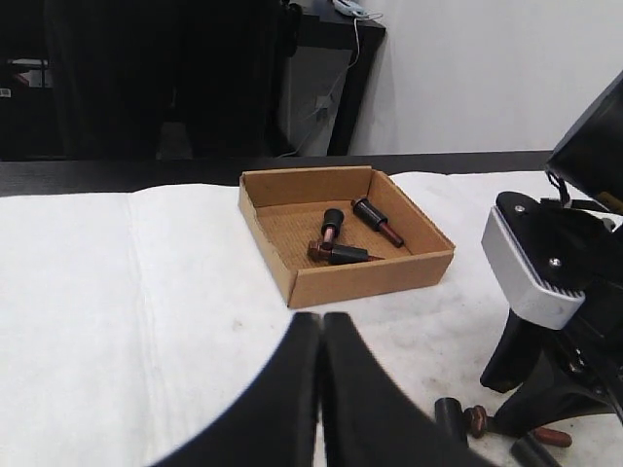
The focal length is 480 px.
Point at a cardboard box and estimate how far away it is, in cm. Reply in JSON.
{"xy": [370, 277], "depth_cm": 39.5}
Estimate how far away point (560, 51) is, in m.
0.866
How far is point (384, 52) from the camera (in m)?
1.511
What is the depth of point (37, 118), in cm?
153.2
